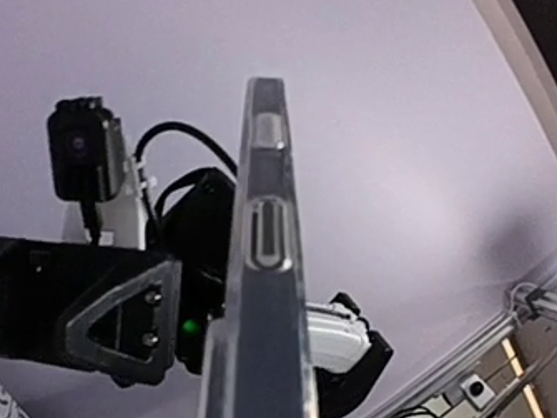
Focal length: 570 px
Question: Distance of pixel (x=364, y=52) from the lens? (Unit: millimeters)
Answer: 819 mm.

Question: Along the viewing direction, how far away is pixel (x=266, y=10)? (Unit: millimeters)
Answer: 783 mm.

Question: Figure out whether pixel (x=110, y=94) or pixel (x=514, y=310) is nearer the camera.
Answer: Pixel (x=110, y=94).

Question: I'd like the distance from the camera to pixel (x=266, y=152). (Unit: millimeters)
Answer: 112 mm.

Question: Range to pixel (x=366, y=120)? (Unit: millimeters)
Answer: 828 mm.

